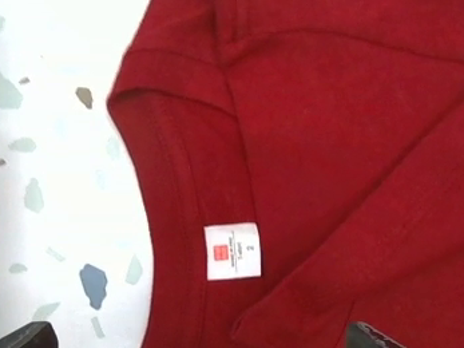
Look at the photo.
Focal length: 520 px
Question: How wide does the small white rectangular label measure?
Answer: 1.0 inches

